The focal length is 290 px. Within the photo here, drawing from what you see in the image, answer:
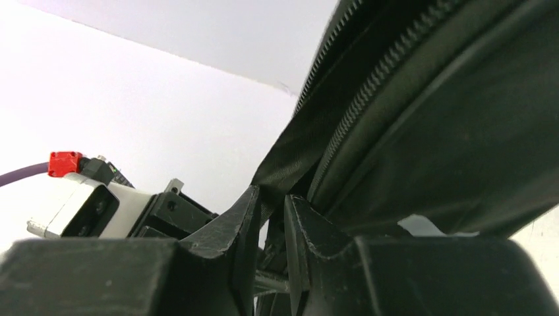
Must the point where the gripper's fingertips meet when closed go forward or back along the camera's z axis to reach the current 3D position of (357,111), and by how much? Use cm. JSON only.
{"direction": "back", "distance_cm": 4.8}

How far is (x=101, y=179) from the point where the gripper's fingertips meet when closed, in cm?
13.2

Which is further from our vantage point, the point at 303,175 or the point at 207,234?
the point at 303,175

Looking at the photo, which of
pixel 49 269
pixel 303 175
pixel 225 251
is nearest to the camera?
pixel 49 269

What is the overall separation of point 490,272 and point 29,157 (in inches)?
33.07

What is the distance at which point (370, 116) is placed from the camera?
0.101 m

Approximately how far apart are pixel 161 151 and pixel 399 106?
2.371 feet

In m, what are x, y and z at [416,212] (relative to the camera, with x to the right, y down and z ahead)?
(0.077, 0.031, 0.158)

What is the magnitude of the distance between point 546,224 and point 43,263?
422 millimetres

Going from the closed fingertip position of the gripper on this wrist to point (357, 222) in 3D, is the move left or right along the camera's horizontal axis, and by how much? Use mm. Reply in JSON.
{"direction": "right", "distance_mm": 47}

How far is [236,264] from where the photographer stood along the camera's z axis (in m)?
0.070

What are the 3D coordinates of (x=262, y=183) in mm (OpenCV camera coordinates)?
(-7, 13, 141)

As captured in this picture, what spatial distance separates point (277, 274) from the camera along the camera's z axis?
0.202 m

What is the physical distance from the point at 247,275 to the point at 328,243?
3.4 cm

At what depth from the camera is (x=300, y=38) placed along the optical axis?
2.241ft

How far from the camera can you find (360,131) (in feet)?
0.345

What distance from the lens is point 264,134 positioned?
2.767 feet

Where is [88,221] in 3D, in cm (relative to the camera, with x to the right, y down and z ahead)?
(-12.6, 4.3, 18.9)

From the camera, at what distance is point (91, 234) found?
19.6 centimetres

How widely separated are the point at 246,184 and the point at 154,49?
46.0 centimetres

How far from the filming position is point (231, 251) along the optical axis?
0.223ft

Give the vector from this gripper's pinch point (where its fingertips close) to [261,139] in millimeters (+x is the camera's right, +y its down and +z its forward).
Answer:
(-44, -69, 687)

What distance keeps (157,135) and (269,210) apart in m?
0.676

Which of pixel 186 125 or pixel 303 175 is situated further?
pixel 186 125

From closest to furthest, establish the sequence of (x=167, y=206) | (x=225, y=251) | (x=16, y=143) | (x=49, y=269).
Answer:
(x=49, y=269) < (x=225, y=251) < (x=167, y=206) < (x=16, y=143)

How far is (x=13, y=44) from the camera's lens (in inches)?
26.94

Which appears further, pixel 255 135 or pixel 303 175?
pixel 255 135
